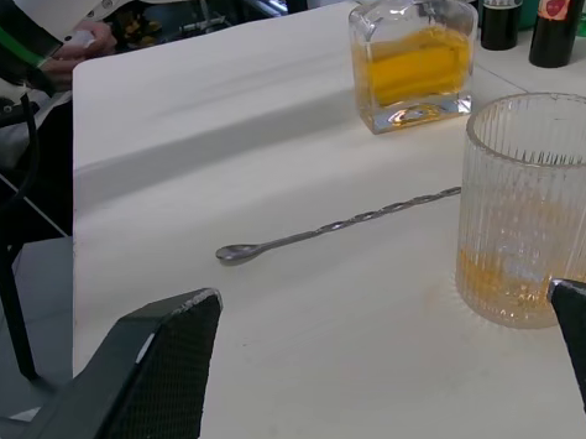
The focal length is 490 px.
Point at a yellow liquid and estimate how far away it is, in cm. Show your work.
Pixel: (420, 64)
Endpoints: (358, 77), (468, 54)
Apparent size = sqrt((468 - 358)^2 + (77 - 54)^2) = 112 px
Physical size ≈ 8.9 cm
Distance = focal length * physical size / apparent size = 490 * 8.9 / 112 = 38.9 cm
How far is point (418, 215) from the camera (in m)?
0.321
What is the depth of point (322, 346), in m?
0.250
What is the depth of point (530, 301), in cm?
23.4
